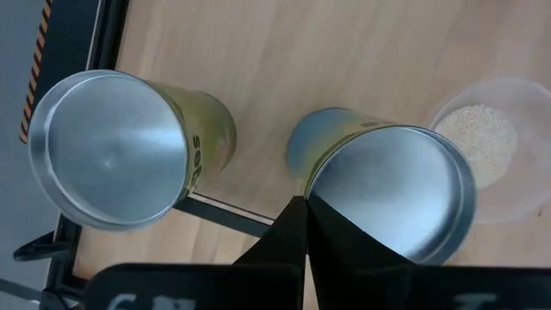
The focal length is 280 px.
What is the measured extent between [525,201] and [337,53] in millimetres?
331

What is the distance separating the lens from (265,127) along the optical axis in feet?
0.68

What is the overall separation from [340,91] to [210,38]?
10.2 cm

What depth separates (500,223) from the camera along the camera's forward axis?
351mm

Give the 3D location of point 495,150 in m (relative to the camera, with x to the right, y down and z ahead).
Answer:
(0.259, -0.009, 0.329)

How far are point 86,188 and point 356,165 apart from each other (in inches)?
4.85

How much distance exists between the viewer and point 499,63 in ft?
1.06

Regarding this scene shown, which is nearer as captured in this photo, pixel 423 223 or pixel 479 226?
pixel 423 223

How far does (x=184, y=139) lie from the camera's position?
117 millimetres

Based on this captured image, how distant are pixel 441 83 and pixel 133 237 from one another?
449 mm

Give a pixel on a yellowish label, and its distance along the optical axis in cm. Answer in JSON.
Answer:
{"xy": [204, 125], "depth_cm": 14.5}

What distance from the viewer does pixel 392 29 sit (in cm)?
19.2

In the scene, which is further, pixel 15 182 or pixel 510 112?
pixel 15 182

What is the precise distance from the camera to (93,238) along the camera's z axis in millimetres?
392

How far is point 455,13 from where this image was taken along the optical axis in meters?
0.32

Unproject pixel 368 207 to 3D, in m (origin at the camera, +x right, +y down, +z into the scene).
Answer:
(0.042, 0.023, 0.129)

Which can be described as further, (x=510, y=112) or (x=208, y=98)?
(x=510, y=112)

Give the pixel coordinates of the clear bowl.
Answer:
(478, 142)

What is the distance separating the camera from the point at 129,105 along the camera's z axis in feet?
0.39
